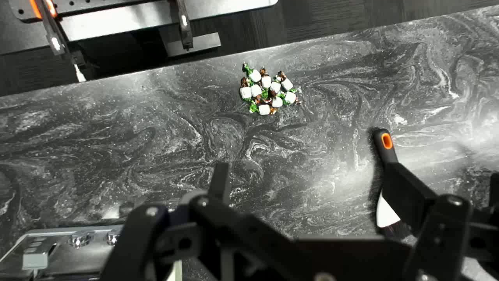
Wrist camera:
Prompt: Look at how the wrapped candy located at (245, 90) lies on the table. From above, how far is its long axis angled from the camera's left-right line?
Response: 87 degrees

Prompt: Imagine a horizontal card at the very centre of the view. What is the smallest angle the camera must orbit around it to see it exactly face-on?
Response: 17 degrees

